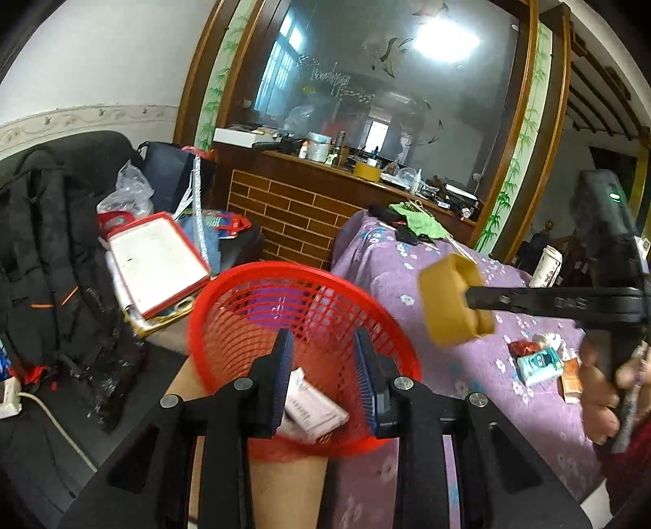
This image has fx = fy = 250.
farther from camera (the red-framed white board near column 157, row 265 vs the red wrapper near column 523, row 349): the red-framed white board
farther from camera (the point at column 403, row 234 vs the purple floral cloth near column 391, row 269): the point at column 403, row 234
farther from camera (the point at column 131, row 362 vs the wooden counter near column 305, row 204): the wooden counter near column 305, row 204
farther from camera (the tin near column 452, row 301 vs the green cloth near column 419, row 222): the green cloth
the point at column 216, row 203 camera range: 107.8 cm
